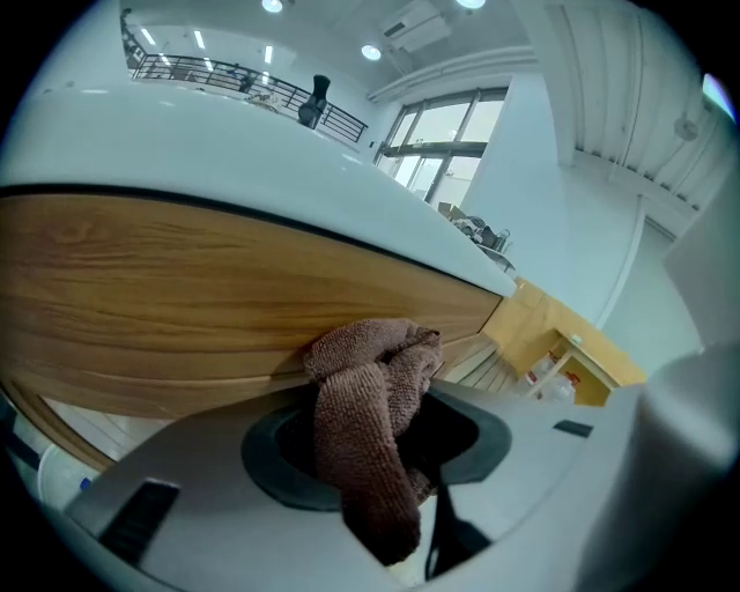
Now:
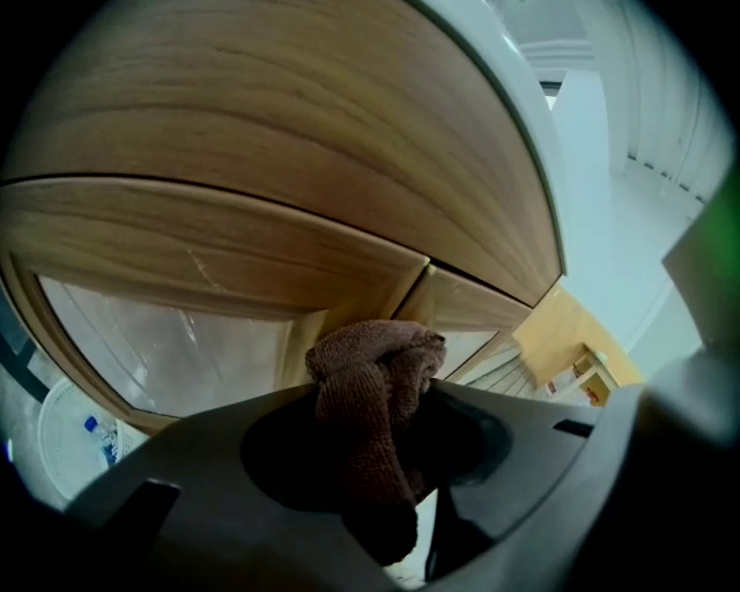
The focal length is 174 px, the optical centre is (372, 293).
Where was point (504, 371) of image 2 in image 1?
[483, 369]
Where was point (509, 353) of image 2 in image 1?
[484, 351]
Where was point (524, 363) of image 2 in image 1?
[501, 358]
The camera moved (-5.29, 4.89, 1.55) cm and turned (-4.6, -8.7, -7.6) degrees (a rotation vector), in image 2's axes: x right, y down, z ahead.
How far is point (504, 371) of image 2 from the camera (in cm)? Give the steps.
Same point in image 1: (483, 369)
Lens distortion: too large to triangulate
Depth by eye ~ 116.3 cm
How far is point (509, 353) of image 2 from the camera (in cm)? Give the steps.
Same point in image 1: (484, 351)
Lens distortion: too large to triangulate
Depth by eye ~ 137.9 cm
